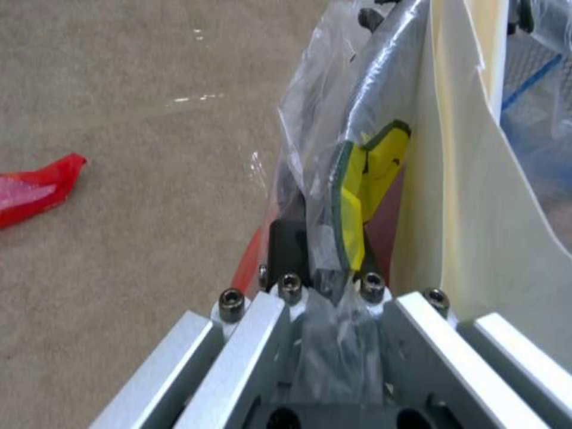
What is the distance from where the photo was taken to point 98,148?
538 mm

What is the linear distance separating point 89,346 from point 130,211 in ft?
0.568

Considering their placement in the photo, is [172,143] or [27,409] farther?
[172,143]

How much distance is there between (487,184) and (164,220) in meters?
0.502

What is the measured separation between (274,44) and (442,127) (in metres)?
0.794

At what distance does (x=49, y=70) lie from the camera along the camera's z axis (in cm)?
57.4

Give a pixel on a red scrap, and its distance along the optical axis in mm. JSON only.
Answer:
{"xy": [36, 187], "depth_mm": 444}

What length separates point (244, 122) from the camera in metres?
0.674

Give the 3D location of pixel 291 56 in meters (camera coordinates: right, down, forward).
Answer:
(0.014, -0.336, 0.831)

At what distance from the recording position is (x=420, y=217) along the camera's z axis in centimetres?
13.0

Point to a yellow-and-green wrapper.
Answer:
(366,178)

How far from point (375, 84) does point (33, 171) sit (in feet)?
1.933

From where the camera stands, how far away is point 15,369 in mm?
376

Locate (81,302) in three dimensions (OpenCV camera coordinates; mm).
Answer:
(-304, 98, 429)

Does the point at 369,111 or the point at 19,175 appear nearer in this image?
the point at 369,111

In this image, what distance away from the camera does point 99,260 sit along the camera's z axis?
0.459 metres

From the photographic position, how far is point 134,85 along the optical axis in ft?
2.039

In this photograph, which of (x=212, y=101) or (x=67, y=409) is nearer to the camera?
(x=67, y=409)

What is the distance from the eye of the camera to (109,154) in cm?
53.9
